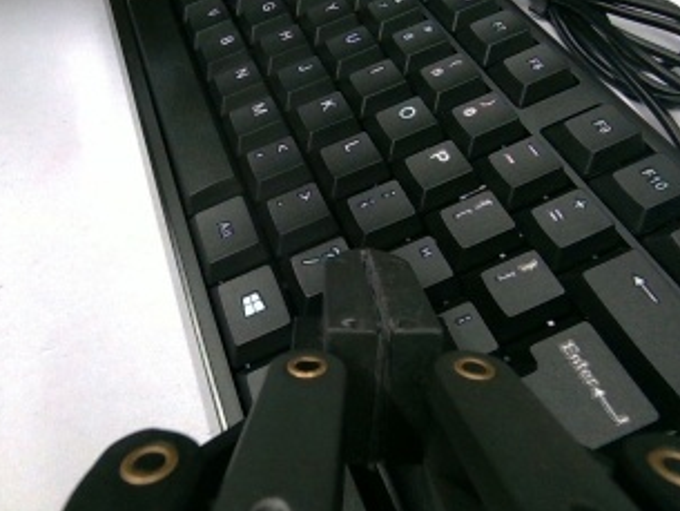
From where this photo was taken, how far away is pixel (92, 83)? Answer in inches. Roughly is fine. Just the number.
8
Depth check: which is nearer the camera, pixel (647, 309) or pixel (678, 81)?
pixel (647, 309)
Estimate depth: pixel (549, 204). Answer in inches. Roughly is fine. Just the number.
5
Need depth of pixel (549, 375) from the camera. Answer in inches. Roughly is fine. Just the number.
4
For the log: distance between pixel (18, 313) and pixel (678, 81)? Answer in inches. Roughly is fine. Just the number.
8
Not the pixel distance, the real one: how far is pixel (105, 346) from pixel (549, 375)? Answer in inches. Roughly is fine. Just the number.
4
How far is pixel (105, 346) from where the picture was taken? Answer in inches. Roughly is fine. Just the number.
5
